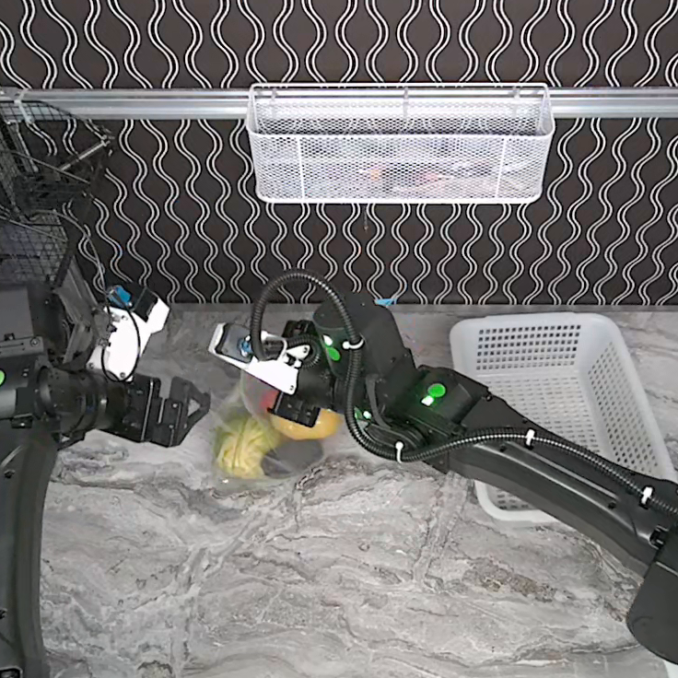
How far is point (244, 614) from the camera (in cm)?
89.1
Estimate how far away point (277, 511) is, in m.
0.982
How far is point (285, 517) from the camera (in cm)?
97.7
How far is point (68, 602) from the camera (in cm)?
89.5
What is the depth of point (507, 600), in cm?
90.0
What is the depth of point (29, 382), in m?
0.497
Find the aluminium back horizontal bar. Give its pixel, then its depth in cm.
(2, 100), 92.7 cm
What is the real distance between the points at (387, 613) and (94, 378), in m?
0.484
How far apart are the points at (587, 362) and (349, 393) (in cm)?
63.8
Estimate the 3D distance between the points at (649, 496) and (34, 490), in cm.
44.2
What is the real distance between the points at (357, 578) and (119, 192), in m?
0.704
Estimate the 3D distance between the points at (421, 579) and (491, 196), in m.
0.524
